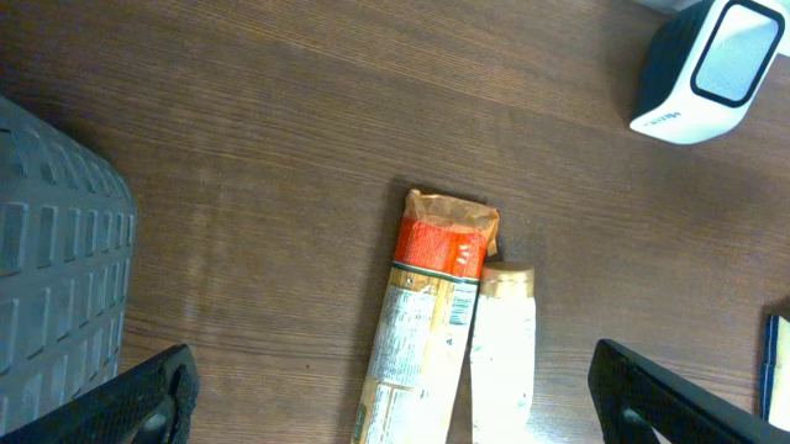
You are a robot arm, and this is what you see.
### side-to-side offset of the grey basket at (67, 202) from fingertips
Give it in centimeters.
Left by 15.5 cm.

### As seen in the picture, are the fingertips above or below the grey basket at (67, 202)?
Below.

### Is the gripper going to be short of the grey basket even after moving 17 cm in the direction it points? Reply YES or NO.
NO.

